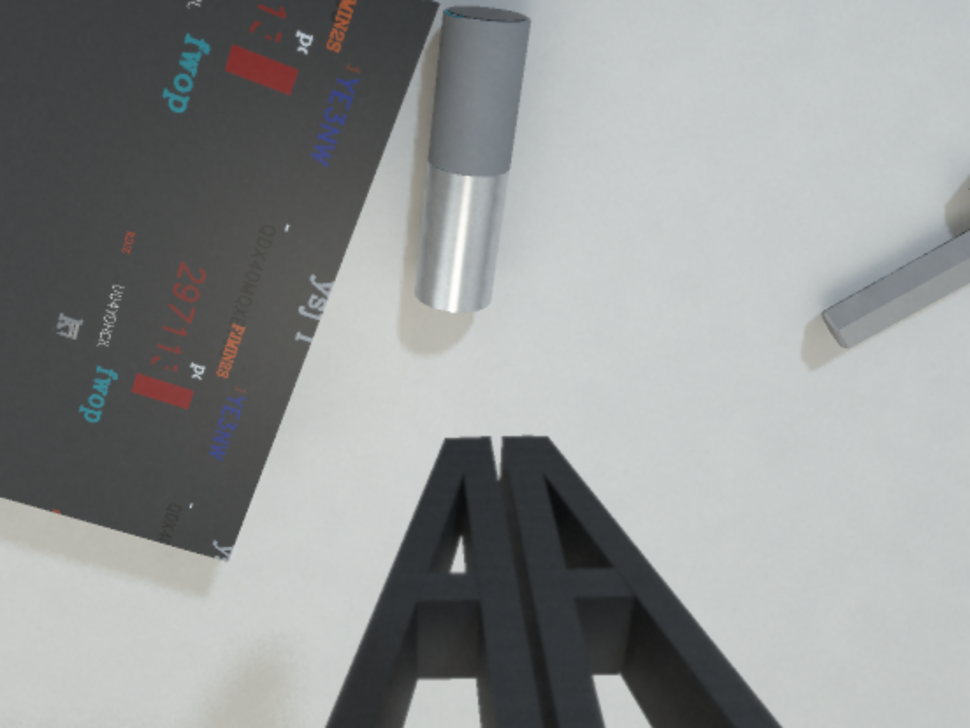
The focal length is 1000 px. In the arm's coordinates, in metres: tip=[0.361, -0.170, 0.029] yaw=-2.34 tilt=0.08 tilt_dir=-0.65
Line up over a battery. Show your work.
Battery: at (470, 155)
Going straight down, the gripper lands at: (448, 189)
Error right in the image ~ 0.004 m
Error up in the image ~ 0.006 m
Image right, in the arm's axes = (cos(yaw), sin(yaw)) = (cos(-2.34), sin(-2.34)) = (-0.696, -0.718)
Image up, in the arm's axes = (-sin(yaw), cos(yaw)) = (0.718, -0.696)
Move = error right * image right + error up * image up = 0.004 * (-0.696, -0.718) + 0.006 * (0.718, -0.696) = (0.002, -0.007) m
Goal = tip + move = (0.361, -0.170) + (0.002, -0.007) = (0.363, -0.177) m
Distance to move = sqrt(0.002**2 + (-0.007)**2) = 0.007 m
Already lined up (within 0.02 m)? 0.007 < 0.02, so yes
